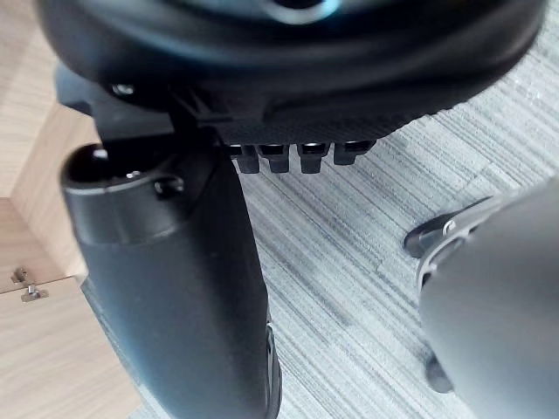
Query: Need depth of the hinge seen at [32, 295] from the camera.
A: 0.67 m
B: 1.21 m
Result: A: 0.67 m
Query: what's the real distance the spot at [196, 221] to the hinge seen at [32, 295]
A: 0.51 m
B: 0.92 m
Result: B: 0.92 m
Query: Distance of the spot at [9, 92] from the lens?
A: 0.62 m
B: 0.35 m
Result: A: 0.62 m
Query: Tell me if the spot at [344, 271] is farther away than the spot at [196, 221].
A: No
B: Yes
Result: B: Yes
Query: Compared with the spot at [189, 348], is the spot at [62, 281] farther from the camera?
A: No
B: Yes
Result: B: Yes
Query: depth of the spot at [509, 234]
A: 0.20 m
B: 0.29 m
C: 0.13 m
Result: C: 0.13 m
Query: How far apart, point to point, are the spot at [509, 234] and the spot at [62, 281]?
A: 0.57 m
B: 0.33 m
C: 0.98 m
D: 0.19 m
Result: C: 0.98 m
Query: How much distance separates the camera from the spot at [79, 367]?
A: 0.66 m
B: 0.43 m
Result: A: 0.66 m
